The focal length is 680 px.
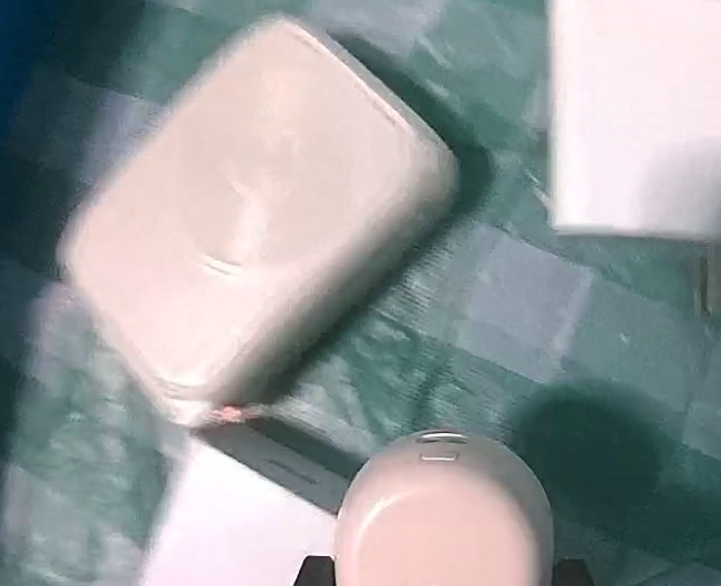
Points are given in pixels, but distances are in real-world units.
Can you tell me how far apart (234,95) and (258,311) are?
5.0 centimetres

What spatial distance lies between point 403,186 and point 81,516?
5.25 inches

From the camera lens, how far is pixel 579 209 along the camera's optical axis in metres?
0.13

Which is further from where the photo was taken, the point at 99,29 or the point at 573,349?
the point at 99,29

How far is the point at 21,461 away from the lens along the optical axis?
190 millimetres

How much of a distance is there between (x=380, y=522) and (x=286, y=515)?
1.96 inches

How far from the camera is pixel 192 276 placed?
14.9cm

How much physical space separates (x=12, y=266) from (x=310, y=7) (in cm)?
11.6

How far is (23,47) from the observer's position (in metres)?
0.19

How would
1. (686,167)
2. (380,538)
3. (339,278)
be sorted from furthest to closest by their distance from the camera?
(339,278)
(686,167)
(380,538)

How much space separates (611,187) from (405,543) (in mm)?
80

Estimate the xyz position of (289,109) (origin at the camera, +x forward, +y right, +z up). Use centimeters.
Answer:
(14.7, -1.6, 4.1)

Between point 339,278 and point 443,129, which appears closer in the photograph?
point 339,278

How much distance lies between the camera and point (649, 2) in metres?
0.13

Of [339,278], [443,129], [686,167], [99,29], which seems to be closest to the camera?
[686,167]

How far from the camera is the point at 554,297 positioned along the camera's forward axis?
156 mm

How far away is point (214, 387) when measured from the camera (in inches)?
5.78

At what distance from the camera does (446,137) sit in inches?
6.48

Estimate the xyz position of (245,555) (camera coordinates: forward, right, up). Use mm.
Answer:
(143, -27, -58)

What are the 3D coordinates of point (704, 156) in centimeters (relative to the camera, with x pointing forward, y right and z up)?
(12.4, 6.8, 3.0)

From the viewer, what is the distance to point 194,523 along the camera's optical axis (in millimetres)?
147

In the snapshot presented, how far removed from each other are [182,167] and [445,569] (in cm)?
10.5

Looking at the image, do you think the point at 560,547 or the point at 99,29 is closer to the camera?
the point at 560,547
